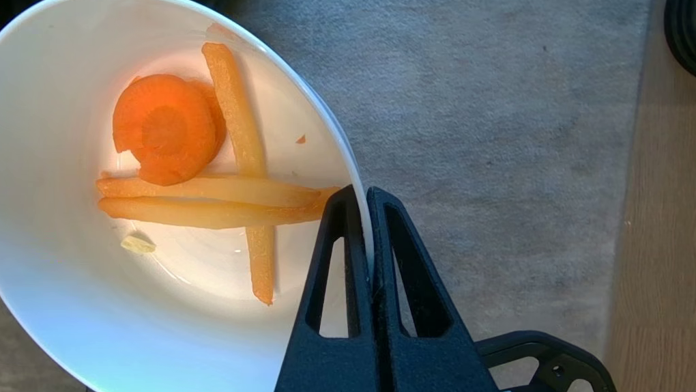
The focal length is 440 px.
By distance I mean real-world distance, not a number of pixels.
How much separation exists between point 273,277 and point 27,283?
0.077m

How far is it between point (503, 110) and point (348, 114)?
0.253 metres

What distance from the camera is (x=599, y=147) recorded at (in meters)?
0.729

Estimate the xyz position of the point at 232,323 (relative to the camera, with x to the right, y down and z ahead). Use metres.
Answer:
(-0.042, 0.046, 0.155)

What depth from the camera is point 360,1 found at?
2.353 feet

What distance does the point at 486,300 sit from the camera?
79.0 cm

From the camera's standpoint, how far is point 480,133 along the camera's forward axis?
740 millimetres

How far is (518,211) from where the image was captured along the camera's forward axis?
758 millimetres

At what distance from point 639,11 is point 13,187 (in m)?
0.831

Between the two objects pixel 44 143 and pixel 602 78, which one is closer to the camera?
pixel 44 143

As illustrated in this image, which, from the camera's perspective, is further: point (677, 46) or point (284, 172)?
point (677, 46)

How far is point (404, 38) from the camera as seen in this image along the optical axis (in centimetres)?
72.2

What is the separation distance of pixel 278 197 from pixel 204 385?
0.065m

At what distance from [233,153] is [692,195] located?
2.761 feet

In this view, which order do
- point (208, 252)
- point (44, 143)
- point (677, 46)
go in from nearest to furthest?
point (44, 143) → point (208, 252) → point (677, 46)

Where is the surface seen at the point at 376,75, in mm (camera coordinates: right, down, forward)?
(46, -199, 736)

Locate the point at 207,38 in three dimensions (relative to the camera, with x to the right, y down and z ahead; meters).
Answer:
(-0.041, -0.046, 0.127)

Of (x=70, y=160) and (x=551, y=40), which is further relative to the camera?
(x=551, y=40)

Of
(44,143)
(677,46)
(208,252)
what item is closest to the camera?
(44,143)

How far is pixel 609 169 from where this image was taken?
0.734 m

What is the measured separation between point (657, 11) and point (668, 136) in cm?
19.1

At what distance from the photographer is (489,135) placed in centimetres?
74.0

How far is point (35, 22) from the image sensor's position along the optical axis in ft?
0.342
